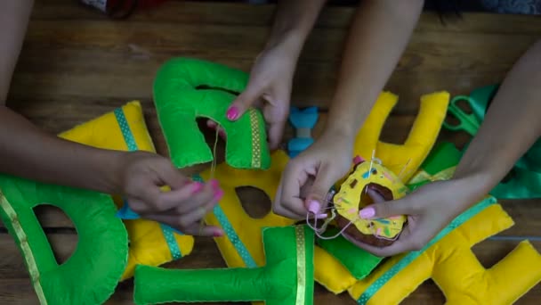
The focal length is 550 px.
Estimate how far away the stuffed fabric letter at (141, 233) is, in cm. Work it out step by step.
Edges: (100, 116), (161, 265)
True size ~ 25.3 cm
Size in the image = sqrt((161 - 100)**2 + (265 - 116)**2) = 161 px
Distance from the camera = focal length * true size / size in the image = 550 * 25.3 / 161 = 86.4 cm
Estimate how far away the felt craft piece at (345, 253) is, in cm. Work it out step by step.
Edges: (317, 238), (370, 272)
True size ~ 9.2 cm
Size in the image = sqrt((370 - 317)**2 + (272 - 238)**2) = 63 px
Distance from the camera = focal length * true size / size in the image = 550 * 9.2 / 63 = 80.3 cm
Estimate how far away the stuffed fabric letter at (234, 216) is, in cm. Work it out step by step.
Edges: (282, 150), (228, 266)
True size ~ 19.7 cm
Size in the image = sqrt((282 - 228)**2 + (266 - 150)**2) = 128 px
Distance from the camera = focal length * true size / size in the image = 550 * 19.7 / 128 = 84.6 cm
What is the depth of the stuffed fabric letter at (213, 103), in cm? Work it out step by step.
Edges: (157, 115), (263, 116)
True size ~ 16.2 cm
Size in the image = sqrt((263 - 157)**2 + (116 - 115)**2) = 106 px
Distance from the camera = focal length * true size / size in the image = 550 * 16.2 / 106 = 84.1 cm
